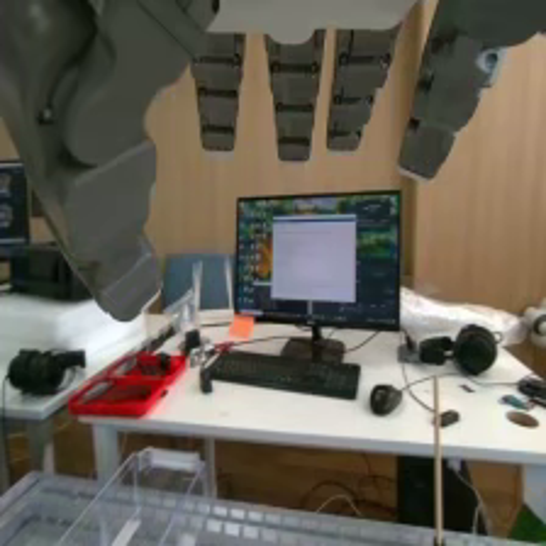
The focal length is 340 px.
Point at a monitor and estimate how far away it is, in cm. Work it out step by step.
Position in the image: (310, 259)
Edges: (237, 265), (398, 265)
Size in pixels = 398 - 237 = 161 px
Real size ≈ 52.4 cm
Depth = focal length · real size / size in pixels = 340 · 52.4 / 161 = 110.7 cm
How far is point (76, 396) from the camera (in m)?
0.843
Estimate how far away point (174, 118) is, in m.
2.894
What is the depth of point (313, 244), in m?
1.081
